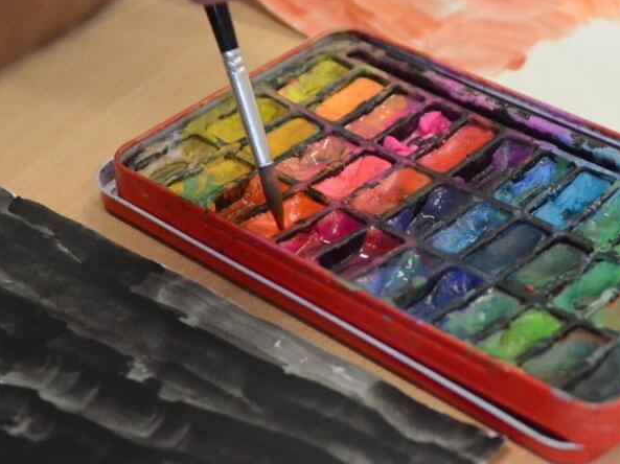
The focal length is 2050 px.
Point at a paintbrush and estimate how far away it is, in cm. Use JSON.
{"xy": [247, 107], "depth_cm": 57.1}
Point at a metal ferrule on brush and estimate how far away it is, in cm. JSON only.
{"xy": [247, 107], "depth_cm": 57.1}
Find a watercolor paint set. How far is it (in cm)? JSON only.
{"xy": [474, 235], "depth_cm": 56.6}
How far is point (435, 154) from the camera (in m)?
0.597
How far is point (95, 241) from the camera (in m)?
0.583
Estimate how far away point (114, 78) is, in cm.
66.5
